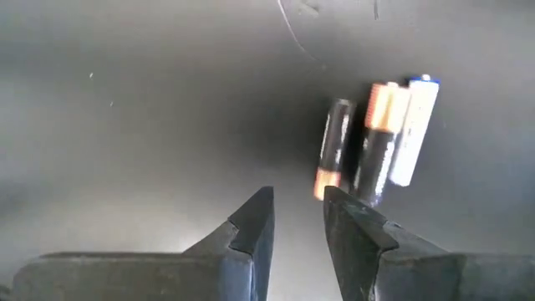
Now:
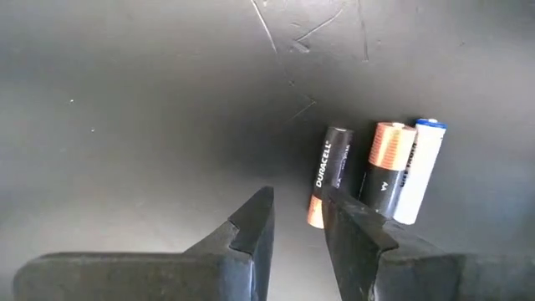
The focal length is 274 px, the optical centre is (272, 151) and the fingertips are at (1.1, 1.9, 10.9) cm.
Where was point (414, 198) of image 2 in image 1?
[408, 160]
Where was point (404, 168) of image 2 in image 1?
[399, 130]
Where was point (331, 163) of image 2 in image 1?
[334, 137]
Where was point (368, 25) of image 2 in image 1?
out of view
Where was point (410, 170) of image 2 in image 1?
[404, 132]
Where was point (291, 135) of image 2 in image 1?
[298, 104]
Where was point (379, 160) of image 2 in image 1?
[375, 124]
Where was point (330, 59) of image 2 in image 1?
[339, 21]
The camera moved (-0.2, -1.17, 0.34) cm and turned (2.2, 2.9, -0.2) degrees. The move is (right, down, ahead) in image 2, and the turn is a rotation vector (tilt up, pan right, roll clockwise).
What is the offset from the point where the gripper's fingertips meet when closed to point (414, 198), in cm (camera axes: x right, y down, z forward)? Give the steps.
In image 1: (408, 160)
Lens distortion: small
With the camera's turn undone = (408, 160) rotated by (-2.2, -2.9, 0.2) degrees = (391, 171)
Disparity in y = 171 - 198 = -27 px
Pixels from centre = 171 - 151 = 20 px
Depth = (focal length * move down - pixels from centre * move ahead) / disparity = (274 * (-1.17) - 20 * 0.34) / (-27) = (-320.58 - 6.8) / (-27) = -327.38 / (-27) = 12.1 cm
Right of the camera = (x - centre x) * depth / focal length = (414 - 272) * 12.1 / 274 = 6.3 cm
Down from the camera = (y - centre y) * depth / focal length = (198 - 151) * 12.1 / 274 = 2.1 cm
Offset = (right, down, depth) - fingertips = (6.3, 2.1, 12.1) - (1.1, 1.9, 10.9) = (5.2, 0.2, 1.2) cm
Between the fingers? no
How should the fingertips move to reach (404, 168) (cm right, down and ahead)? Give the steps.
In image 1: (399, 130)
Lens distortion: small
With the camera's turn undone = (399, 130) rotated by (-2.2, -2.9, 0.2) degrees = (382, 141)
Disparity in y = 141 - 168 = -27 px
Pixels from centre = 141 - 151 = -10 px
Depth = (focal length * move down - pixels from centre * move ahead) / disparity = (274 * (-1.17) - (-10) * 0.34) / (-27) = (-320.58 - (-3.4)) / (-27) = -317.18 / (-27) = 11.7 cm
Right of the camera = (x - centre x) * depth / focal length = (404 - 272) * 11.7 / 274 = 5.6 cm
Down from the camera = (y - centre y) * depth / focal length = (168 - 151) * 11.7 / 274 = 0.7 cm
Offset = (right, down, depth) - fingertips = (5.6, 0.7, 11.7) - (1.1, 1.9, 10.9) = (4.5, -1.2, 0.8) cm
Between the fingers? maybe
